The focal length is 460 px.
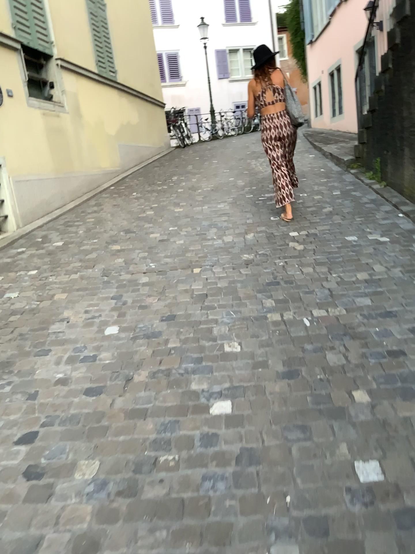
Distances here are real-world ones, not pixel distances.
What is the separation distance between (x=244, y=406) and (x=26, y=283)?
94.1 inches

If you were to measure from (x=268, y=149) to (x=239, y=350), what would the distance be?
275 cm

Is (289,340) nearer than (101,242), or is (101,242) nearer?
(289,340)

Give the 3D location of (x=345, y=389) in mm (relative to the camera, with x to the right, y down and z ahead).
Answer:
(624, 531, 2072)

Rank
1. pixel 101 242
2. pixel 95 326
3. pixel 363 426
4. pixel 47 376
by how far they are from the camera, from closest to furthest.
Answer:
pixel 363 426, pixel 47 376, pixel 95 326, pixel 101 242

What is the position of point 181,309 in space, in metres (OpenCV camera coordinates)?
(-0.16, 0.25, 3.01)

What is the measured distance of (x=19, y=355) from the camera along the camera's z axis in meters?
2.64

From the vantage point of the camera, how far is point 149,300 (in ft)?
10.4

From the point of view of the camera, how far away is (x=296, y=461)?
1.71 m

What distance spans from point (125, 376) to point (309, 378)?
911mm

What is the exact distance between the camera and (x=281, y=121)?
454cm

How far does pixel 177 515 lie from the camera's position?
1541 mm

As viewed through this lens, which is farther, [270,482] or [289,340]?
[289,340]

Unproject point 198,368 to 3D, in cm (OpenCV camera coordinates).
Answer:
(-4, 50, 236)

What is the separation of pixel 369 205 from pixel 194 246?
201 cm

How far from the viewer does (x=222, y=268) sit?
3.61m

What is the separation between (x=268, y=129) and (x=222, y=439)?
11.4 ft

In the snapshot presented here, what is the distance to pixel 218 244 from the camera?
417 centimetres

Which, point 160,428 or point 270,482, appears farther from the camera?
point 160,428

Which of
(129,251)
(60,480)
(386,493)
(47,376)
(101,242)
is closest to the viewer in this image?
(386,493)

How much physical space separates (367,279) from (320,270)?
0.36m

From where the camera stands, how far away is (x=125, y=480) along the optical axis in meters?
1.70

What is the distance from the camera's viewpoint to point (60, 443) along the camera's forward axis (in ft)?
6.30
